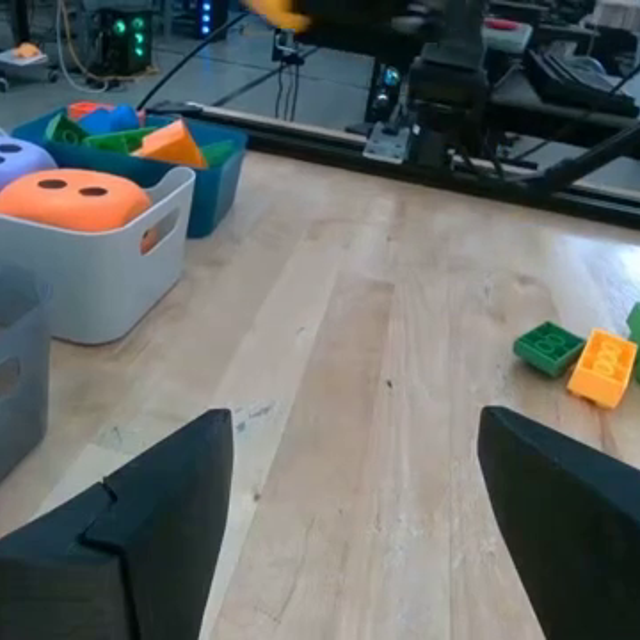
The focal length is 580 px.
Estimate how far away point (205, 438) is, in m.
0.089
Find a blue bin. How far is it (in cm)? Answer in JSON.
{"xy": [217, 180], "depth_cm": 48.9}
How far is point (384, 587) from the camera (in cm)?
26.1
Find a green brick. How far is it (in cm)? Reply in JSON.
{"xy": [546, 347], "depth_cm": 40.9}
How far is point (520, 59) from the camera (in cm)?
90.0
